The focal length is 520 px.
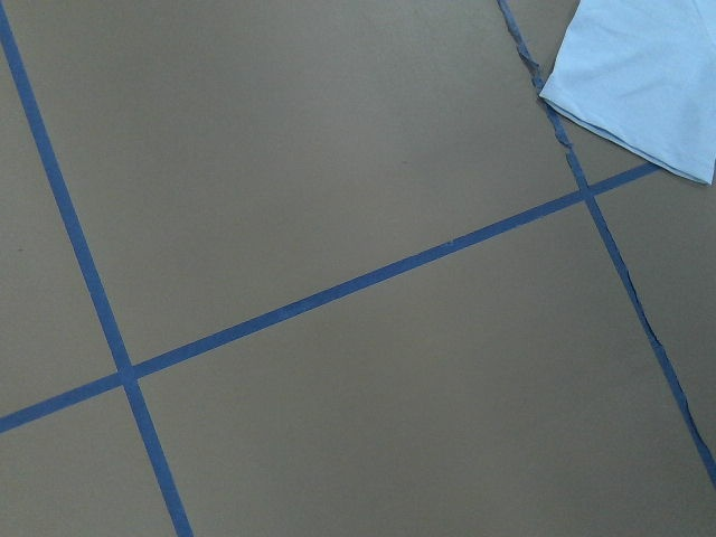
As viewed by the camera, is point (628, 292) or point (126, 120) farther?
point (628, 292)

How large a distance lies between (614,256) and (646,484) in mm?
189

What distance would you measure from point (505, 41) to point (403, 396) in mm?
322

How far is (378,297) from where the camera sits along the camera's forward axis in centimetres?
41.0

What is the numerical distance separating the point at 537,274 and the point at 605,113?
165 millimetres

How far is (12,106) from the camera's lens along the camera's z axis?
15.35 inches

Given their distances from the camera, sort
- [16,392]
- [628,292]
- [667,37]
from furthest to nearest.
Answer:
[667,37] → [628,292] → [16,392]

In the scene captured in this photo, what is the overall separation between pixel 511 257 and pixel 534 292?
34 mm

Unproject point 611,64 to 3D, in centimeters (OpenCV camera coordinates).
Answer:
(23.2, -19.0, 47.6)

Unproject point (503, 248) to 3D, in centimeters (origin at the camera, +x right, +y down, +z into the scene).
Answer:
(12.1, -1.9, 43.3)

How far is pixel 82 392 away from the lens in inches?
14.49

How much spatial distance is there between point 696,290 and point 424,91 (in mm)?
294

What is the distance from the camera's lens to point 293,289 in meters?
0.401

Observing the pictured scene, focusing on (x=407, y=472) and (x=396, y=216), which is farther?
(x=396, y=216)

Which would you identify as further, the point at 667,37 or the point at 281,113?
the point at 667,37

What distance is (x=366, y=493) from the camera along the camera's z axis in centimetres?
38.7

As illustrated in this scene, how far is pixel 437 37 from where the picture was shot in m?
0.452

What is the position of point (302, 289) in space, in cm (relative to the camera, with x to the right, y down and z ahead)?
(-4.3, 1.4, 40.2)

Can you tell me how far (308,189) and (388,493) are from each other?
242 millimetres

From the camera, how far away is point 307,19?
17.16 inches

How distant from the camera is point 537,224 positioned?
1.445 feet

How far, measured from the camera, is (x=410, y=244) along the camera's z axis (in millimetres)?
421

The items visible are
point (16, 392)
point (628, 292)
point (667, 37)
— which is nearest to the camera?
point (16, 392)
